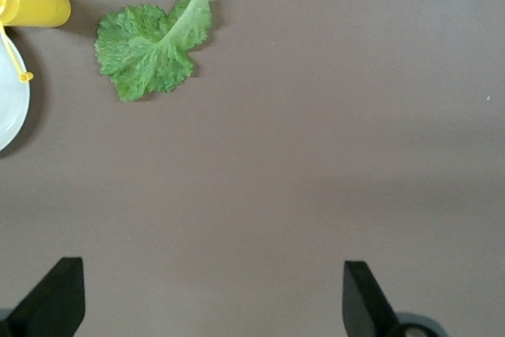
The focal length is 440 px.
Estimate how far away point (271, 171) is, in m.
0.59
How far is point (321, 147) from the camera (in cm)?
57.9
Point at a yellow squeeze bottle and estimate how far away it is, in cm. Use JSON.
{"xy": [4, 1], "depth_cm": 40.6}
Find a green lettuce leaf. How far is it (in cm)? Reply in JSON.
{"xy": [143, 45], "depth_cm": 53.8}
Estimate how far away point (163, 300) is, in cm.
62.0
